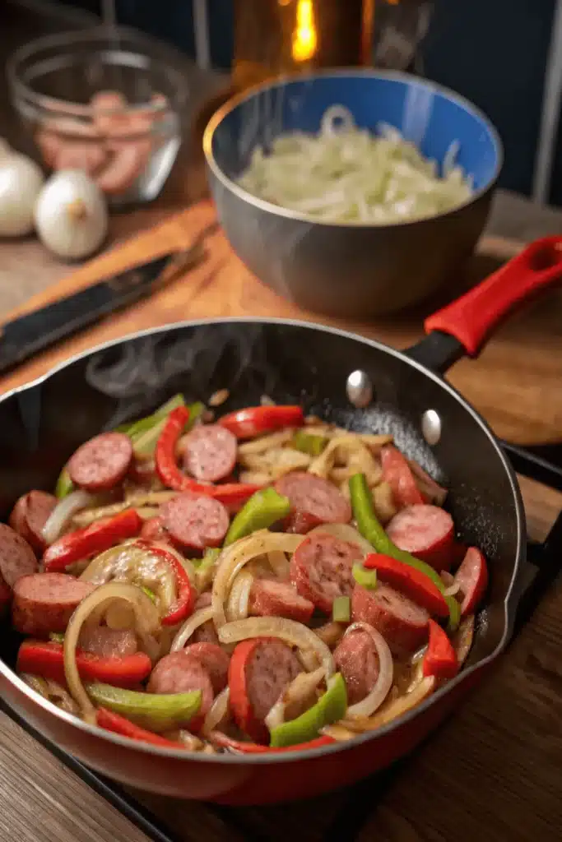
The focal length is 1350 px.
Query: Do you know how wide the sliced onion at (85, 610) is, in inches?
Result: approximately 1.8 in
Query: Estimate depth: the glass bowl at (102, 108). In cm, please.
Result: approximately 101.3 cm
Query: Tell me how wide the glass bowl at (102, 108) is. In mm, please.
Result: approximately 145 mm
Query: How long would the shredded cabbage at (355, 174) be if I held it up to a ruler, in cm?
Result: approximately 15.0 cm
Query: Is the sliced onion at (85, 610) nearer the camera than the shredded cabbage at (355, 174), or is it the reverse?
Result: the sliced onion
